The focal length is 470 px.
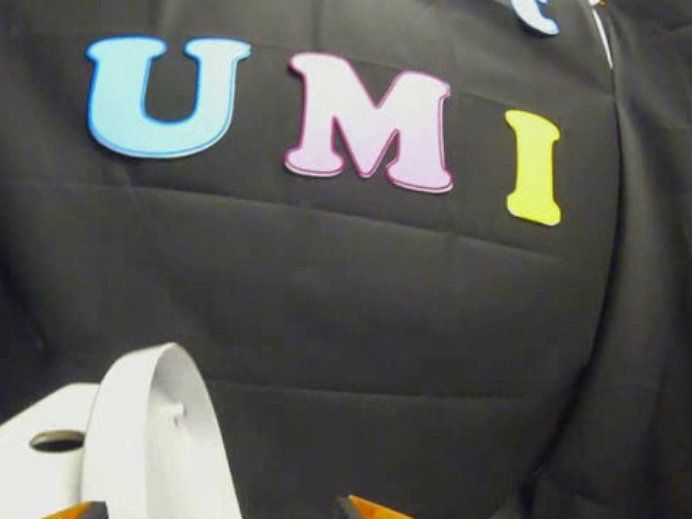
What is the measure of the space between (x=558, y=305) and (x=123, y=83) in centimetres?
109.9

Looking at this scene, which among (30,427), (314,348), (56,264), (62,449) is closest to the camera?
(62,449)

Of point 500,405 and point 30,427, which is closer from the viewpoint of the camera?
point 30,427

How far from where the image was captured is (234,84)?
0.847 m

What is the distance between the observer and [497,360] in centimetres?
99.1

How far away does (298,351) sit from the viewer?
0.849 meters

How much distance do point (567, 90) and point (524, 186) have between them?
411mm

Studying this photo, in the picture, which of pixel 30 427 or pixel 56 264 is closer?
pixel 30 427

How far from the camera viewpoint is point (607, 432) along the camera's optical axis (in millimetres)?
1002

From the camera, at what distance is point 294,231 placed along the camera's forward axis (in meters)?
0.855

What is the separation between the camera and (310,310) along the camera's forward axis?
856 millimetres

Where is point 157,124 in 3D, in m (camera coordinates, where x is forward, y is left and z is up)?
(0.789, 0.331, 0.299)

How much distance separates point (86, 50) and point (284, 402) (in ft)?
2.975

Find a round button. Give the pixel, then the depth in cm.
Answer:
(56,441), 26.4 cm

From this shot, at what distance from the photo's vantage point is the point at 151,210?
2.547 ft

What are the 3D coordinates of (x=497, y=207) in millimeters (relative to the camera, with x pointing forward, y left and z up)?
(1010, -343, 139)

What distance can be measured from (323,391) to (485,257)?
1.548 feet

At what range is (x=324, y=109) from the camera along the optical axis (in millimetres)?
903
